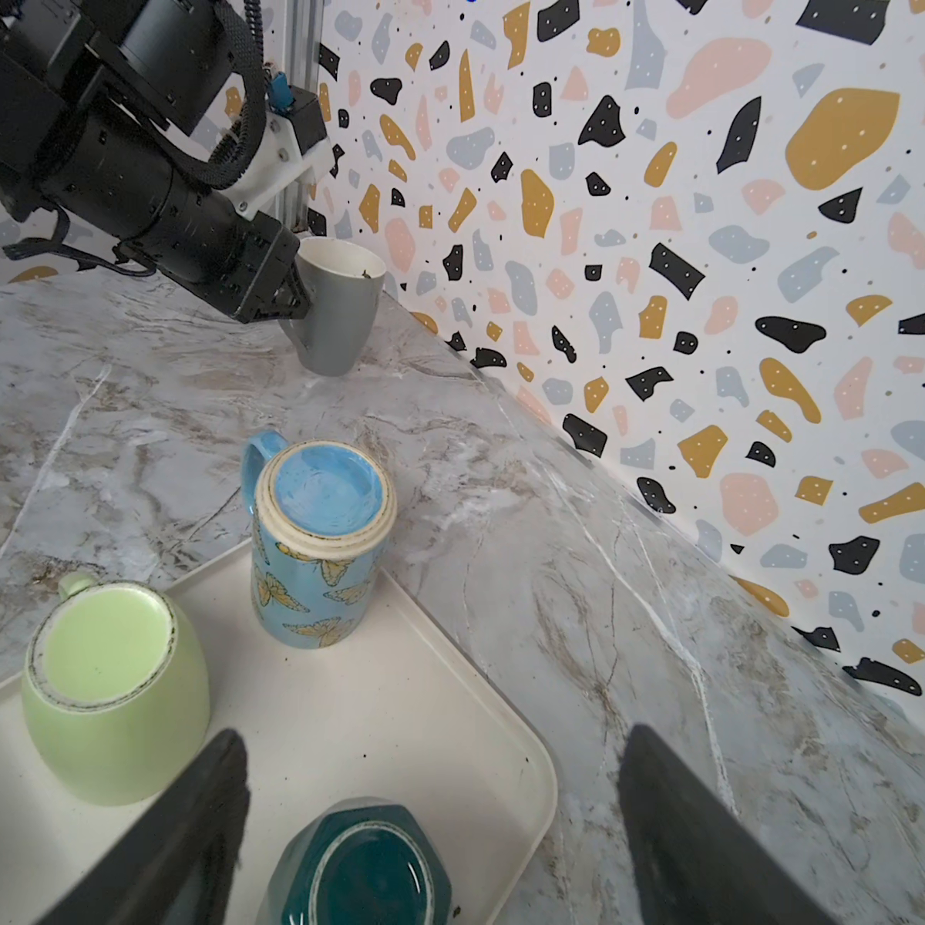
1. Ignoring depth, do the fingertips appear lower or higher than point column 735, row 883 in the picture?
In the picture, the fingertips appear higher than point column 735, row 883.
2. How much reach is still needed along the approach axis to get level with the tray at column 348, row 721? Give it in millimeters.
Along the gripper's pointing direction, the tray at column 348, row 721 lies ahead of the fingertips by 168 mm.
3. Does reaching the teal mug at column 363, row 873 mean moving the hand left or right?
Aligning the TCP with the teal mug at column 363, row 873 requires a shift to the left.
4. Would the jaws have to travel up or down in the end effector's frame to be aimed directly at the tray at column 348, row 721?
In the gripper's frame, the vertical direction toward the tray at column 348, row 721 is down.
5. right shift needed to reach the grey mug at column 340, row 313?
no
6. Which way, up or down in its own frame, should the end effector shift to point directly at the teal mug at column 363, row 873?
To aim directly at the teal mug at column 363, row 873, the end effector must shift, in its own frame, down.
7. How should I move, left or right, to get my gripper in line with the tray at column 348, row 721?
In the photo, the tray at column 348, row 721 is found to the left of the gripper.
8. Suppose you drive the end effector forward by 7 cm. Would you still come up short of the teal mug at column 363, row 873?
no
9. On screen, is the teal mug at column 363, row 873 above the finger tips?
No.
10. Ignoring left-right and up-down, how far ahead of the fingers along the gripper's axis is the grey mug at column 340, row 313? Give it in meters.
The gripper's remaining advance to be level with the grey mug at column 340, row 313 is 0.39 m.
